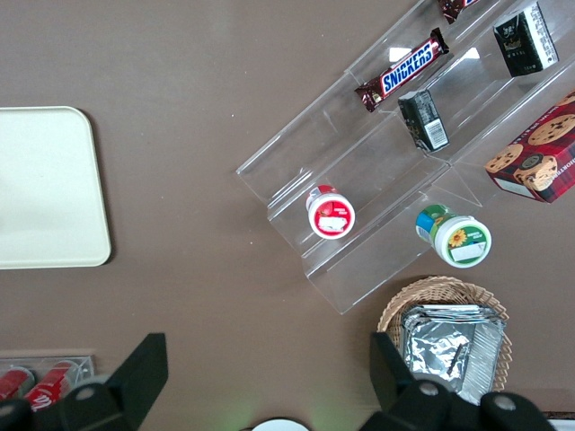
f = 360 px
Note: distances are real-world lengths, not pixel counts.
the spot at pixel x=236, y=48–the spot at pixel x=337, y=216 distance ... 11.8 in
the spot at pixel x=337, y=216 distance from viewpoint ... 15.1 in
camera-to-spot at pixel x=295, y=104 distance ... 21.1 in
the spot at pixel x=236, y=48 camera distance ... 20.1 in
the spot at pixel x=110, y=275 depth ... 23.7 in
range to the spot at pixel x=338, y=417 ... 27.1 in
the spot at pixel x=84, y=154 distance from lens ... 21.4 in
